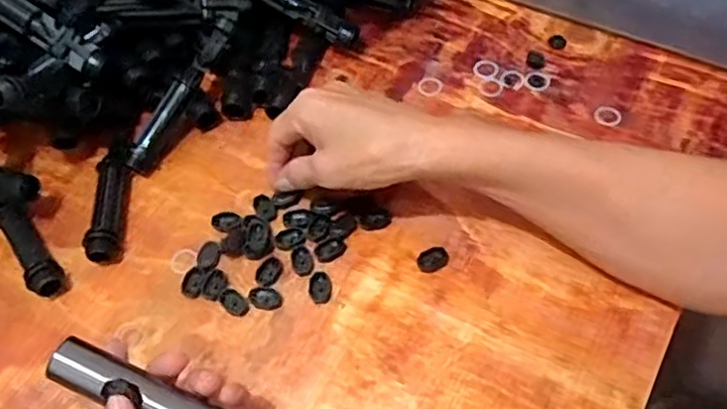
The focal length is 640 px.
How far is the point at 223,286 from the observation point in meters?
0.451

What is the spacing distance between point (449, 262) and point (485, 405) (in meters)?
0.099

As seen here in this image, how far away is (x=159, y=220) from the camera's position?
19.23 inches

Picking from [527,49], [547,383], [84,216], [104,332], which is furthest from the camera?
[527,49]

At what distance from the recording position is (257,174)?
50.2 centimetres

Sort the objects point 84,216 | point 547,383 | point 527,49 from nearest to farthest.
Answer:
point 547,383, point 84,216, point 527,49

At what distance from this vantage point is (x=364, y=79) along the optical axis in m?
0.551

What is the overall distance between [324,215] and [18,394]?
0.236 m

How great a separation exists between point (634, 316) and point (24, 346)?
41.1 cm

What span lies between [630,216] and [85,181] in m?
0.400

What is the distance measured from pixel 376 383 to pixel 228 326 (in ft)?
0.356

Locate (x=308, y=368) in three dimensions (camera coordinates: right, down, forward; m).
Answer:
(-0.035, 0.107, 0.418)

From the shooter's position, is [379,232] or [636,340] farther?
[379,232]

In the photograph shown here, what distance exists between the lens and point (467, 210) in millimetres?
468

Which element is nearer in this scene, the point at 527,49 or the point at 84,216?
the point at 84,216

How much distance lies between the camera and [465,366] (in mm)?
410

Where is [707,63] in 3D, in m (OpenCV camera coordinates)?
(0.278, -0.114, 0.520)

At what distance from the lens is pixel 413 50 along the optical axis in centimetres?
56.3

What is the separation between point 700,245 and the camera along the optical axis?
37.5 centimetres

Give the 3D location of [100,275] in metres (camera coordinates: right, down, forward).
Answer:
(-0.191, 0.052, 0.467)

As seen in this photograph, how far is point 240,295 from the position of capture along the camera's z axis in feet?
1.463

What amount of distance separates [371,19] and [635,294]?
332 mm

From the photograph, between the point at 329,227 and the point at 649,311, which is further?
the point at 329,227
